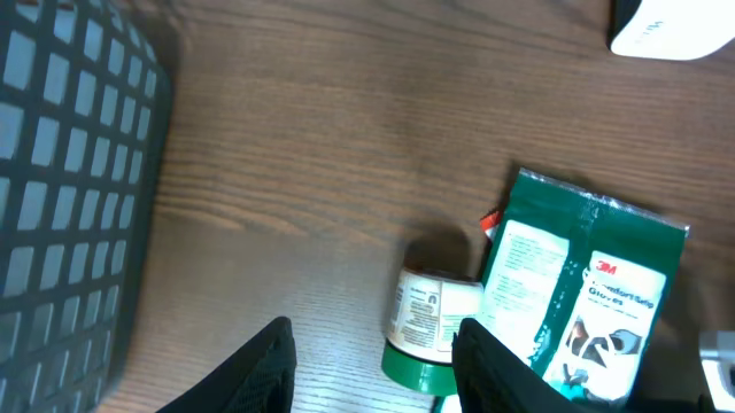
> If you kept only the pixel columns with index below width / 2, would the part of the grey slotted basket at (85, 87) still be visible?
yes
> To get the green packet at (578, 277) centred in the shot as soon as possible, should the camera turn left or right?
right
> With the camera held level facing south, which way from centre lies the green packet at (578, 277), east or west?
west
